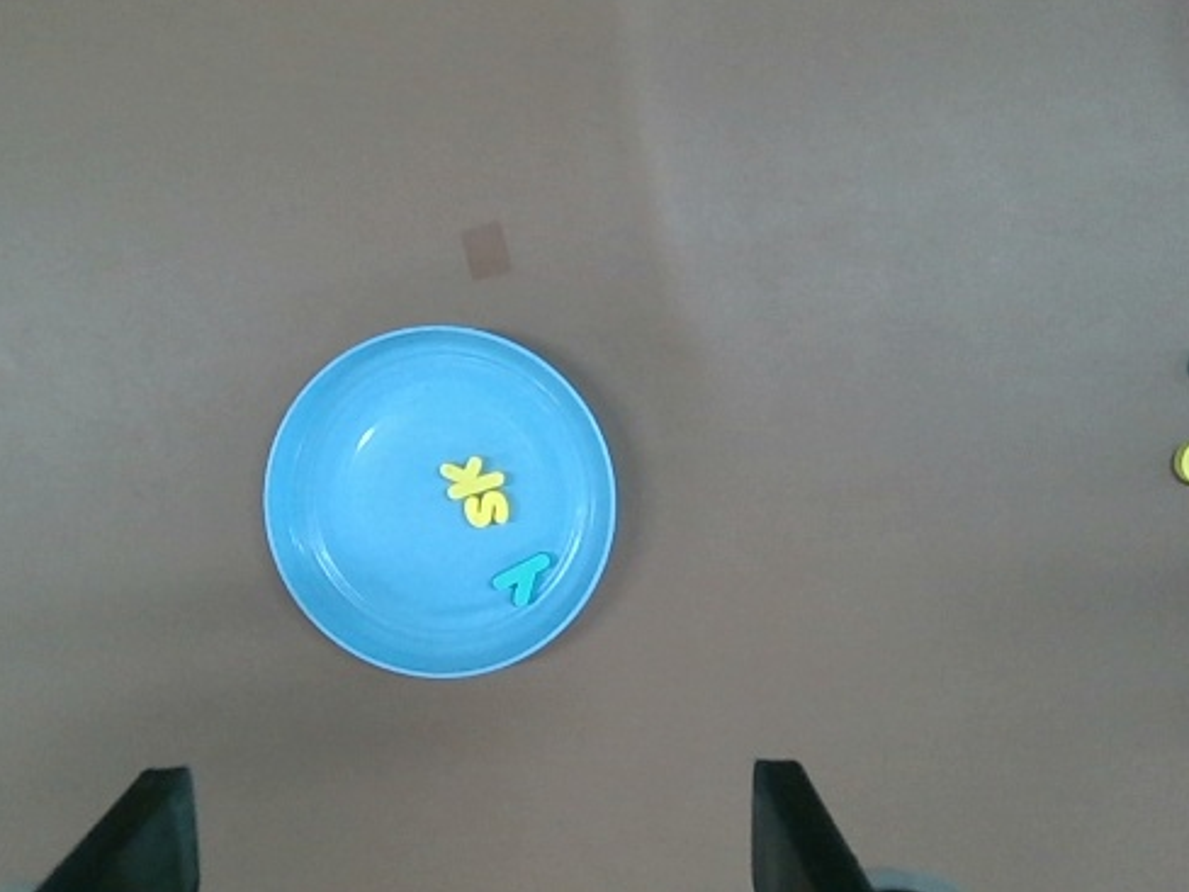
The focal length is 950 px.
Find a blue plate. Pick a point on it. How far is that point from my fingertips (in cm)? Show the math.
Where the fingertips would meet: at (478, 782), depth ≈ 16.4 cm
Blue plate: at (339, 538), depth ≈ 54.9 cm
Forward = object depth − fingertip depth = 54.9 − 16.4 = 38.5 cm
Right of the fingertips ≈ -10.5 cm
Down from the fingertips ≈ 0.3 cm
Total distance = √(forward² + right² + down²) = √(38.5² + (-10.5)² + 0.3²) = 39.9 cm
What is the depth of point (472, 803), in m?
0.558
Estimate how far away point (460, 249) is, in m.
0.544
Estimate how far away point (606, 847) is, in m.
0.553
